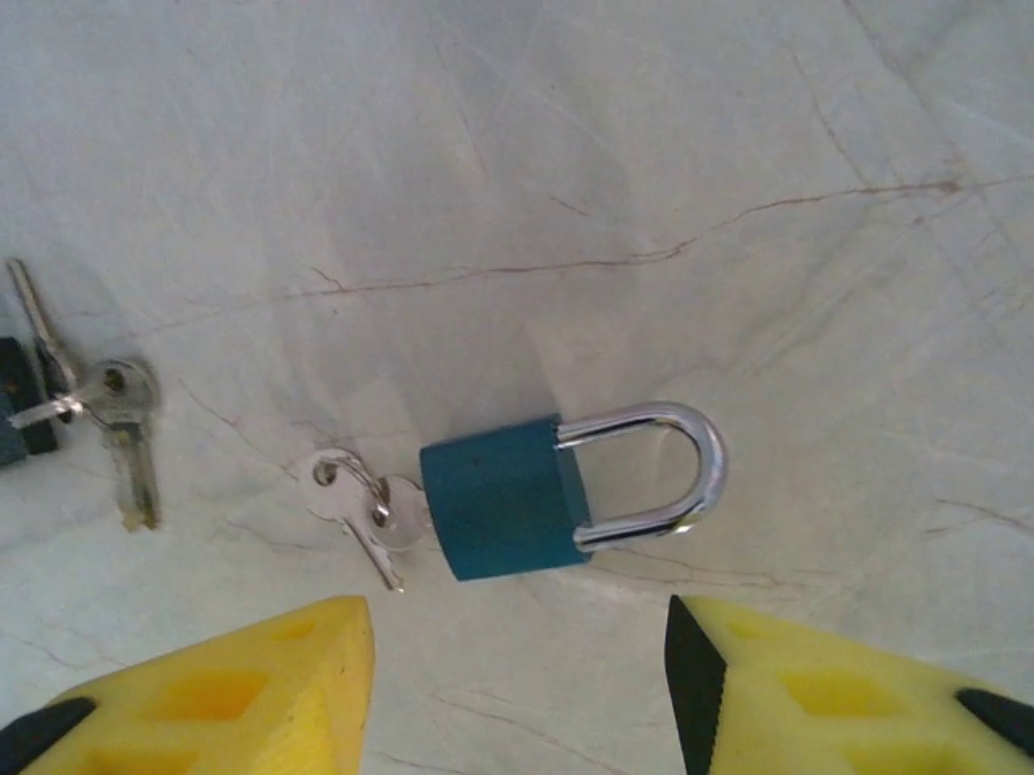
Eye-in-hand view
Input: Of the key at (123, 404) and the dark padlock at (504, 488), how many sit further right in the photo than the dark padlock: one or none?
A. none
B. one
Output: A
Input: Numbering them 1 and 2 from the left in this photo, which gets number 1, the key at (123, 404) or the dark padlock?
A. the dark padlock
B. the key
Output: B
